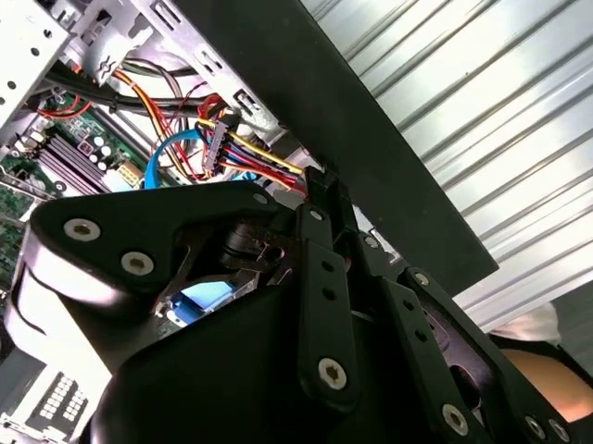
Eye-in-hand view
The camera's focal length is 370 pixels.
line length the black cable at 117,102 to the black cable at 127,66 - 35 millimeters.
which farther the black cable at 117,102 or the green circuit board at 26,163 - The green circuit board.
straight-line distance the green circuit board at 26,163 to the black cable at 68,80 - 143 millimeters.
